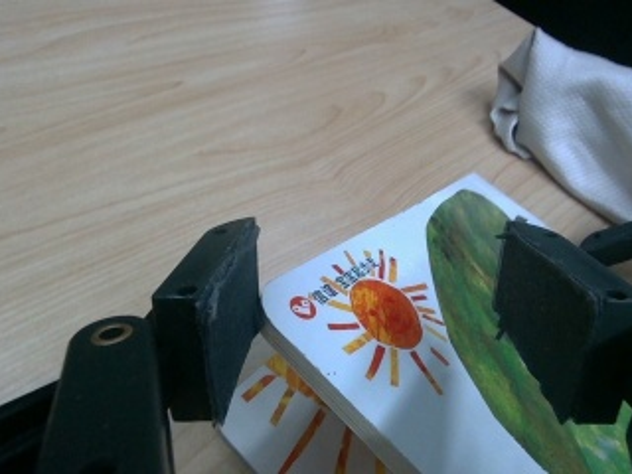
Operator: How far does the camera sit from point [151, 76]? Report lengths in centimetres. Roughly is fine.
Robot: Roughly 25 cm.
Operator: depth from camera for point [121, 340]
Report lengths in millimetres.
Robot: Maybe 66 mm.
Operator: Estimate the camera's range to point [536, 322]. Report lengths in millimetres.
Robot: Approximately 82 mm.
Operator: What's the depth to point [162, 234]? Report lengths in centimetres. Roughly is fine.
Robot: About 19 cm from the camera.
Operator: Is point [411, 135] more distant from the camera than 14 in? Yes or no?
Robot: no
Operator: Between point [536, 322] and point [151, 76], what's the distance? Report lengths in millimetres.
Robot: They're about 245 mm apart.
